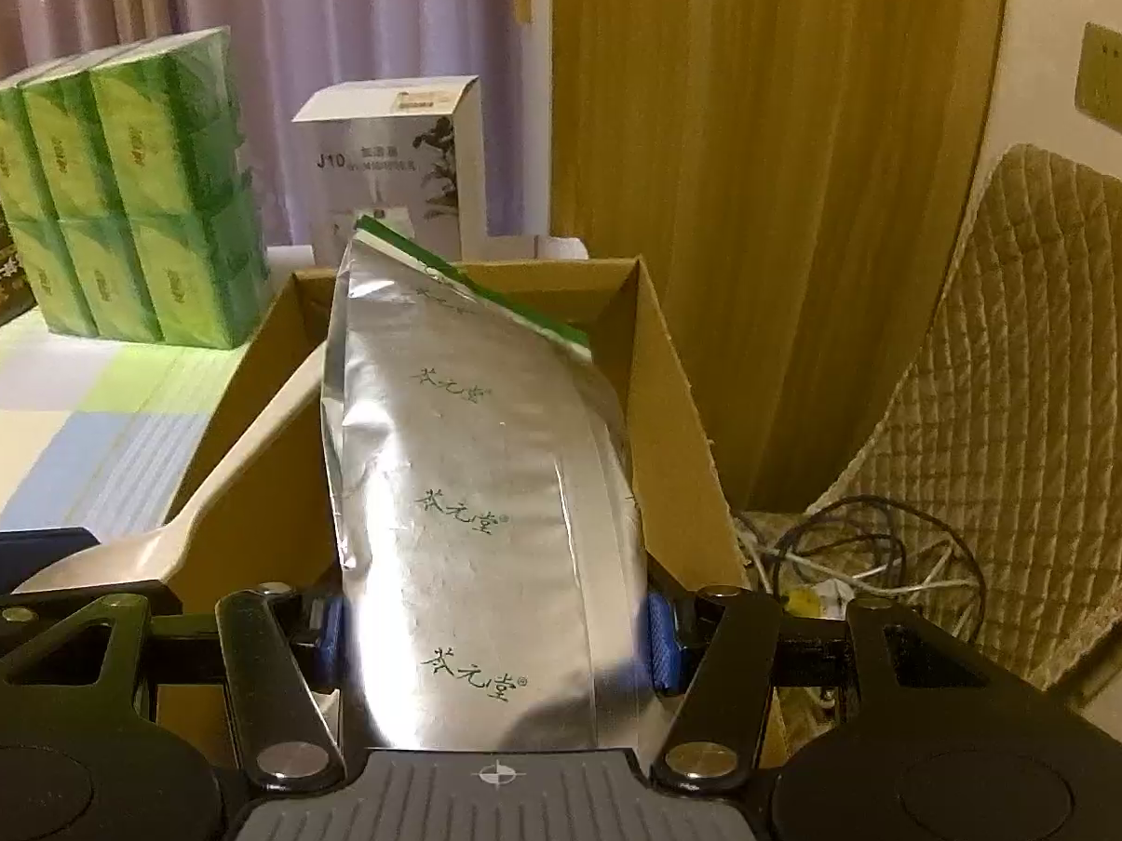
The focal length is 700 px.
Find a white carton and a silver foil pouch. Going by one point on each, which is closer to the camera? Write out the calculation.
White carton: at (386, 150), depth ≈ 51.3 cm
Silver foil pouch: at (495, 582), depth ≈ 10.8 cm
Comparison: 10.8 < 51.3
Closer to the camera: silver foil pouch
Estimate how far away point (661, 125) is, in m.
0.638
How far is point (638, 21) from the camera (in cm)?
57.6
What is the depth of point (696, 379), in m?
0.829
